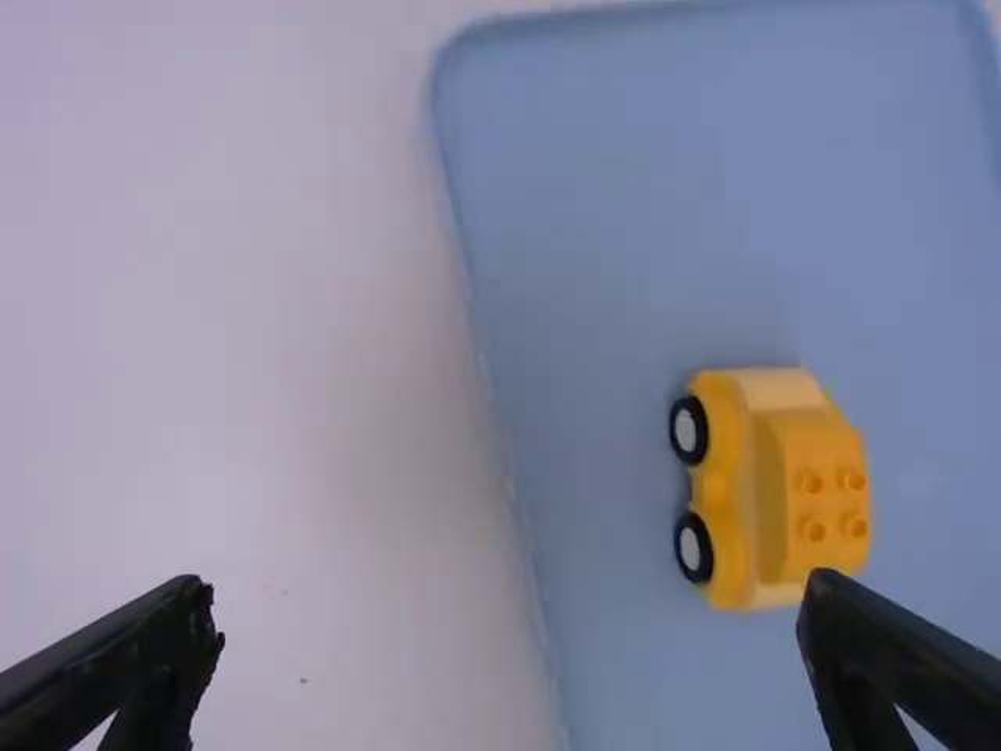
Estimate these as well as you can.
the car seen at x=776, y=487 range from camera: 214 millimetres.
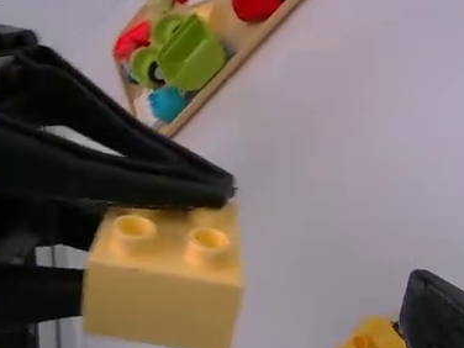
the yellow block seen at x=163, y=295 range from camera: 98 millimetres.
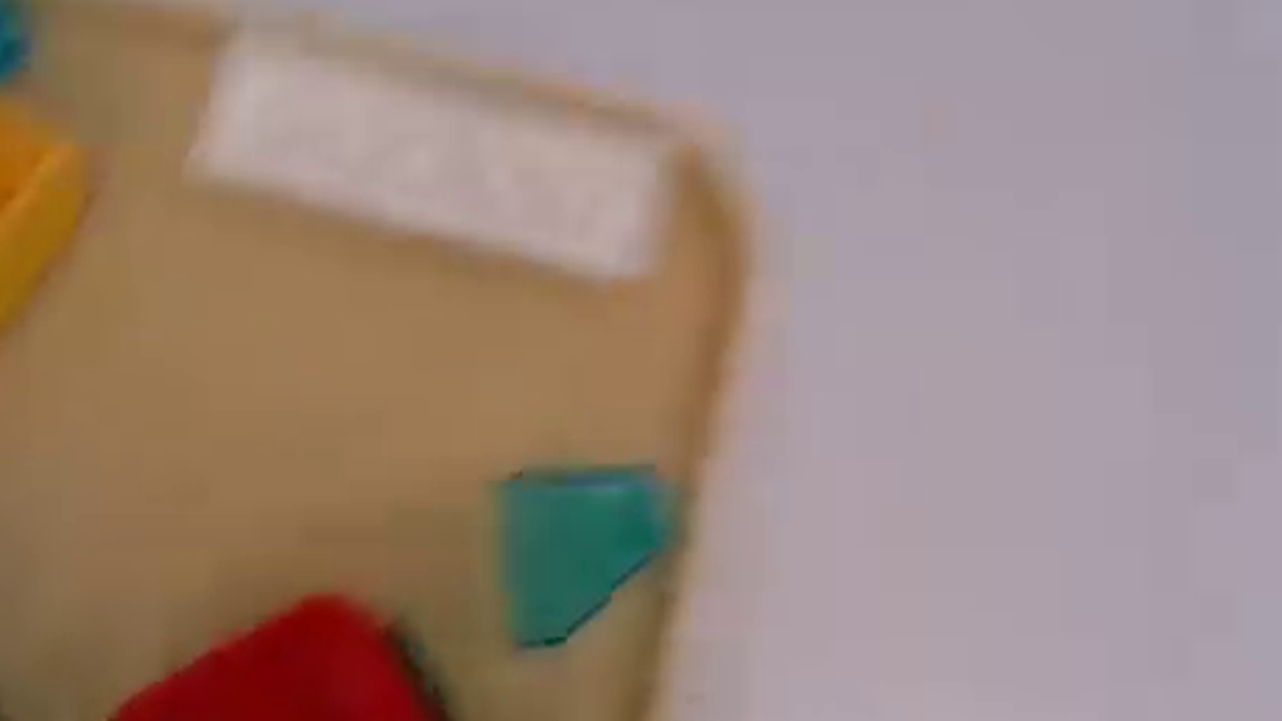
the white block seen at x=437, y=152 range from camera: 226 millimetres.
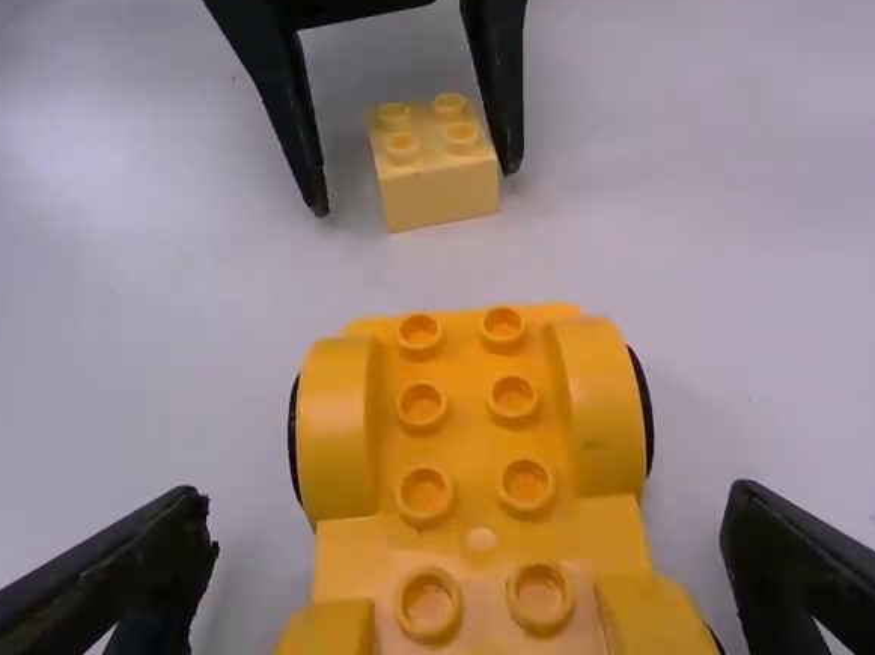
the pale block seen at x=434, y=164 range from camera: 155 millimetres.
